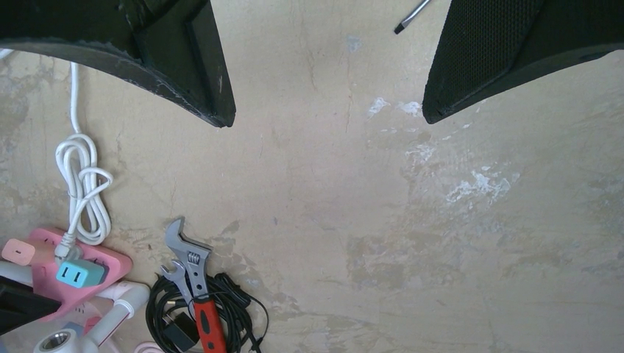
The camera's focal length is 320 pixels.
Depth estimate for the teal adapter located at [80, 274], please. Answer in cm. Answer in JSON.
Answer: {"result_cm": 40.9}
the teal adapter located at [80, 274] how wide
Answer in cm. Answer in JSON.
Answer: {"result_cm": 3.6}
